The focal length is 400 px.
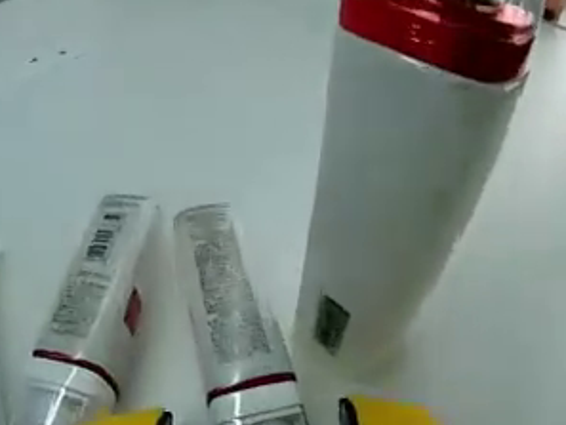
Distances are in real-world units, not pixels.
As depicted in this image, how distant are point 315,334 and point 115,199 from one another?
10.2 centimetres

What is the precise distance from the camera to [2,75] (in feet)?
1.123

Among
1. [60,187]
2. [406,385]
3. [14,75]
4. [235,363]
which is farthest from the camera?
[14,75]

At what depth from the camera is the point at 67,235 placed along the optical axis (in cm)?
18.7

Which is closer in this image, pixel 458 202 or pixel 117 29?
pixel 458 202

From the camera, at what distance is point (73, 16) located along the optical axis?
1.637 feet

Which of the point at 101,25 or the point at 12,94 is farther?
the point at 101,25

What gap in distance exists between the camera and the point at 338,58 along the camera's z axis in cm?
7.9

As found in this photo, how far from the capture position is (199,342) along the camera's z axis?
4.92 inches

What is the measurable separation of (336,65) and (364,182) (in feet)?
0.085

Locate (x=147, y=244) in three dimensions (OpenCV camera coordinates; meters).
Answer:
(-0.056, 0.013, 0.161)

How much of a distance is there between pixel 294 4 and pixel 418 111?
1.788 feet

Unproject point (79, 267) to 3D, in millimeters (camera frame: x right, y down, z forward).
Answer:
(-77, 21, 137)

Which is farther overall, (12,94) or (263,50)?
(263,50)

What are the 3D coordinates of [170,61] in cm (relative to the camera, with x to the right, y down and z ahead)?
(-10.4, -14.3, 35.2)

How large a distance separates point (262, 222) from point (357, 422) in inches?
5.19

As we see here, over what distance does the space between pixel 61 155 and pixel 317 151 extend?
0.554 ft

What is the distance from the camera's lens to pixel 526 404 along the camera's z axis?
134mm

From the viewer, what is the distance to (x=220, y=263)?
0.468 feet

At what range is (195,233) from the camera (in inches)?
6.03

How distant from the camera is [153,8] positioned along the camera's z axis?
50.6 centimetres

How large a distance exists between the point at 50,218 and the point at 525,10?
22.5cm

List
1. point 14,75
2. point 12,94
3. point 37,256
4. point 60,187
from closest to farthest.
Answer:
1. point 37,256
2. point 60,187
3. point 12,94
4. point 14,75
